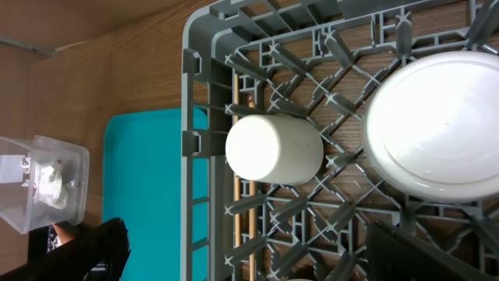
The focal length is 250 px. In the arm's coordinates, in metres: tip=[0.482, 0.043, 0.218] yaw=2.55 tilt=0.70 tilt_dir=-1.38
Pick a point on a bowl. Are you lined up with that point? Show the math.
Bowl: pixel (437, 126)
Going straight down, the gripper lands at: (347, 180)
Error right in the image ≈ 0.071 m
Error up in the image ≈ 0.049 m
Image right, in the arm's axes = (cos(yaw), sin(yaw)) = (cos(2.55), sin(2.55)) = (-0.830, 0.558)
Image up, in the arm's axes = (-sin(yaw), cos(yaw)) = (-0.558, -0.830)
Move = error right × image right + error up × image up = 0.071 × (-0.830, 0.558) + 0.049 × (-0.558, -0.830) = (-0.086, -0.001) m
Goal = tip + move = (0.482, 0.043) + (-0.086, -0.001) = (0.396, 0.042) m
Distance to move = √((-0.086)² + (-0.001)²) = 0.086 m
Lined up (within 0.02 m)? 0.086 ≥ 0.02, so no
